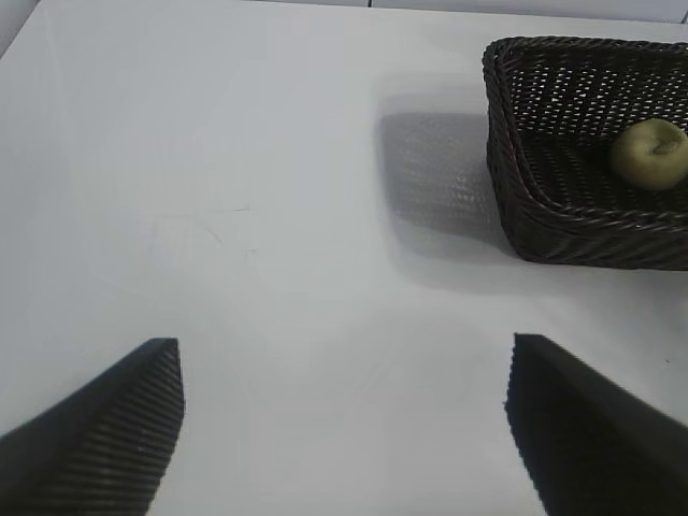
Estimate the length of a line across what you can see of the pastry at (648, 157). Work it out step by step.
True size ≈ 6.0 cm
Opposite edges: (648, 119), (648, 189)
Apparent size = 189 - 119 = 70 px
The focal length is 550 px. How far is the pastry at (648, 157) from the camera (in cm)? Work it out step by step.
Distance from the camera = focal length · true size / apparent size = 550 · 6.0 / 70 = 47.1 cm
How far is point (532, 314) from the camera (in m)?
0.389
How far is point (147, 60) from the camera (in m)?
0.535
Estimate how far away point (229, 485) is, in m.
0.309
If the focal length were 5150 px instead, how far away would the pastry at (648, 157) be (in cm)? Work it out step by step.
Distance from the camera = focal length · true size / apparent size = 5150 · 6.0 / 70 = 441.4 cm
